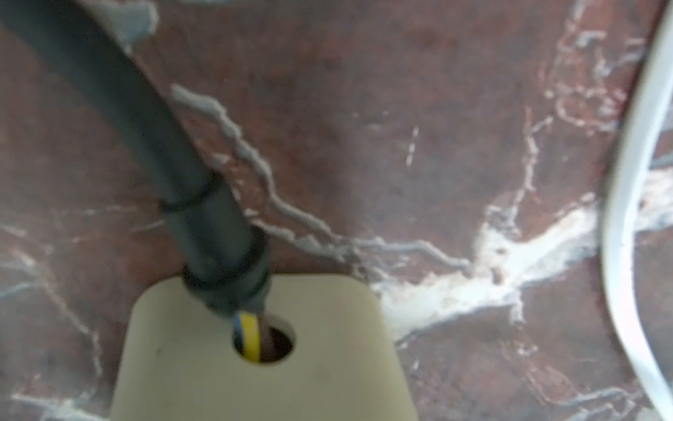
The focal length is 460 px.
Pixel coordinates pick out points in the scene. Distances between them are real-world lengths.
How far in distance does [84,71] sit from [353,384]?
56 millimetres

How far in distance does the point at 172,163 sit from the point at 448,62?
0.045 metres

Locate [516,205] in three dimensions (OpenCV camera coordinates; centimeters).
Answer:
(3.2, -0.1, 9.4)

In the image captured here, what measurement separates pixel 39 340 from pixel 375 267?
6.5cm

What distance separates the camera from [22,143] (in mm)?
62

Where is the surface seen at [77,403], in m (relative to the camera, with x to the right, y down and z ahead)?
(-0.053, 0.037, 0.090)

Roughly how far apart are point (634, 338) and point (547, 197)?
0.049 metres

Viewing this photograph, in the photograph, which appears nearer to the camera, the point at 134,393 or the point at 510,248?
the point at 134,393

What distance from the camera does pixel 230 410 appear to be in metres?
0.064

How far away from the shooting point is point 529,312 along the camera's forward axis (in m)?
0.110

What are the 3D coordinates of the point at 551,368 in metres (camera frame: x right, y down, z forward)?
(0.049, 0.034, 0.123)

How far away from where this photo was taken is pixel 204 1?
0.060 m

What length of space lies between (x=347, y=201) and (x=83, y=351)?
0.057 metres

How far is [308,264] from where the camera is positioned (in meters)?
0.088

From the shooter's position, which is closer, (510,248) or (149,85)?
(149,85)

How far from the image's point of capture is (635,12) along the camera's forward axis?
0.080 meters

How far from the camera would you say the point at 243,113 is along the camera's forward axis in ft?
0.228

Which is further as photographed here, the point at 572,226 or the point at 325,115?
the point at 572,226

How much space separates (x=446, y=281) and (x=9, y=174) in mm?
81

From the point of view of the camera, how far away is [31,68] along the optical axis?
0.057 metres

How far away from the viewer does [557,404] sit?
13.1cm
